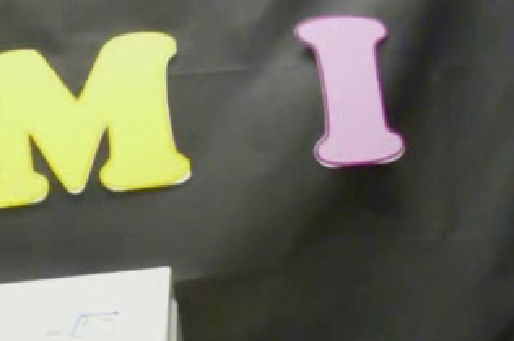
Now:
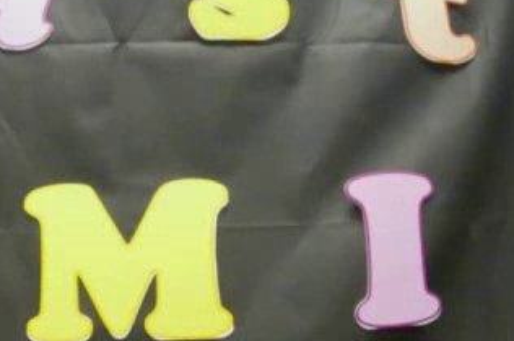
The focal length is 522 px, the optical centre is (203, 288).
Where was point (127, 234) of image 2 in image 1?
[76, 90]
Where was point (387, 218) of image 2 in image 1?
[342, 60]
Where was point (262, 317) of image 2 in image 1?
[220, 160]
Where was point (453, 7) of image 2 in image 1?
out of view
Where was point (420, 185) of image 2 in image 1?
[373, 28]
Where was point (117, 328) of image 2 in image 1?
[73, 183]
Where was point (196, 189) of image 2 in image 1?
[143, 41]
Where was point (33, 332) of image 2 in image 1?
out of view
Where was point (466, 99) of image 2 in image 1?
out of view
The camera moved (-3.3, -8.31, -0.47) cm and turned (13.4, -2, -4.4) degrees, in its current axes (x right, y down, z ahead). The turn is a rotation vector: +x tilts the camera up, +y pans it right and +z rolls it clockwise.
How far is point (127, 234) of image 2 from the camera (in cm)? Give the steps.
In image 1: (76, 90)
Lens distortion: too large to triangulate
Estimated depth ≈ 90.4 cm
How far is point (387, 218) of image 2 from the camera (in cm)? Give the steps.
In image 1: (342, 60)
Lens distortion: too large to triangulate
Estimated depth ≈ 87.8 cm
